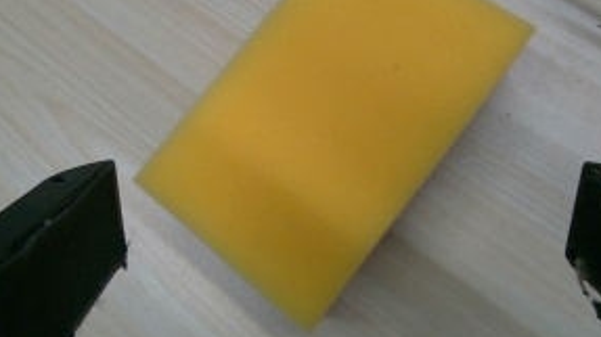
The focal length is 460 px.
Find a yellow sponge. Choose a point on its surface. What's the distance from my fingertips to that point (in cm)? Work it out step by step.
Where the fingertips would meet: pixel (338, 172), depth ≈ 11.2 cm
Yellow sponge: pixel (292, 164), depth ≈ 13.2 cm
Forward = object depth - fingertip depth = 13.2 - 11.2 = 2.0 cm
Right of the fingertips ≈ -1.2 cm
Down from the fingertips ≈ -0.1 cm
Distance = √(forward² + right² + down²) = √(2.0² + (-1.2)² + (-0.1)²) = 2.3 cm
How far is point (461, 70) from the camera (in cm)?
13.2
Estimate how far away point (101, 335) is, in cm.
16.3
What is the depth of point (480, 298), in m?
0.14
